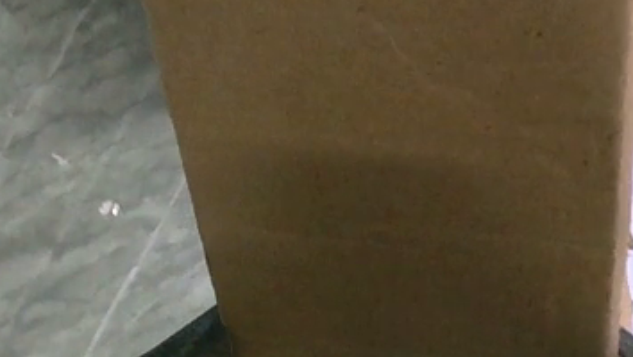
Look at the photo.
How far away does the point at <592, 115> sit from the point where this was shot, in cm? In this image, the depth of the point at <592, 115> is roughly 9.0 cm.
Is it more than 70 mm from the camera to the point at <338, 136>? yes
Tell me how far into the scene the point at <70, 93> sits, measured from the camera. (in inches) In this image, the depth of the point at <70, 93> is roughly 9.0 in.
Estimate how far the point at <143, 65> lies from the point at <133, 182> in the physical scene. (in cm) The vector from the point at <133, 182> to the point at <143, 65> has a length of 4.2 cm.
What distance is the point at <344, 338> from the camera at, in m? In camera coordinates, the point at <344, 338> has a depth of 0.118 m.
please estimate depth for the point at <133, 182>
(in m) Looking through the camera, the point at <133, 182> is about 0.264 m away.
